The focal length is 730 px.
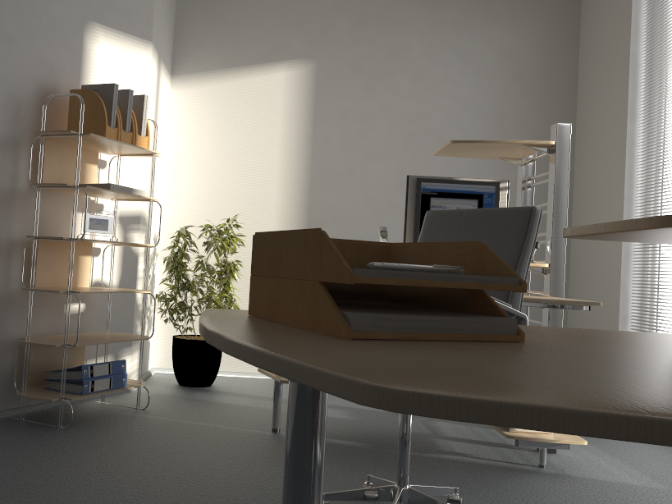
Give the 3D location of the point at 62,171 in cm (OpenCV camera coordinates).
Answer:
(-141, -42, 369)

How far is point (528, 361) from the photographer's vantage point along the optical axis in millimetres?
640

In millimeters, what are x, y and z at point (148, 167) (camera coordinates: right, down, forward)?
(-1188, -537, 4547)

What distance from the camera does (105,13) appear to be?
403cm

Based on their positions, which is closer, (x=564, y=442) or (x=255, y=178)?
(x=564, y=442)

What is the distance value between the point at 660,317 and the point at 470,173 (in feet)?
5.38

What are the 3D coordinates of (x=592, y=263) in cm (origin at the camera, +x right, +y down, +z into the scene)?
(175, 7, 505)

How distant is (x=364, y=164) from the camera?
5.33 m

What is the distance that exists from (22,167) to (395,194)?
8.83ft

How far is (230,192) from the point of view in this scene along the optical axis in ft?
17.2

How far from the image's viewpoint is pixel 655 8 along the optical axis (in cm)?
456

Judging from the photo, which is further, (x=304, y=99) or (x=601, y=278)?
(x=304, y=99)

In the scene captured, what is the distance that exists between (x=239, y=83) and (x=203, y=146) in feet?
1.74

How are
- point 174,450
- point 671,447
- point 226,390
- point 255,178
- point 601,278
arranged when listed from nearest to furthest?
point 174,450, point 671,447, point 226,390, point 601,278, point 255,178

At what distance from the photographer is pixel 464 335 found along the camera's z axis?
798 mm

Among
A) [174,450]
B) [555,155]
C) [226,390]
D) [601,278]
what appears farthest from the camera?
[601,278]

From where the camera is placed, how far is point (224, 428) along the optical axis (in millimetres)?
3550

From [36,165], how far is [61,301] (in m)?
0.73

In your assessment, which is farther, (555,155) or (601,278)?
(601,278)

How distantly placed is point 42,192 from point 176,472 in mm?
1702

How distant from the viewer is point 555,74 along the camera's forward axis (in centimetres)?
546

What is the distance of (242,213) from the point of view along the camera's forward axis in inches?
207

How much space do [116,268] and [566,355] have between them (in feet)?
12.5
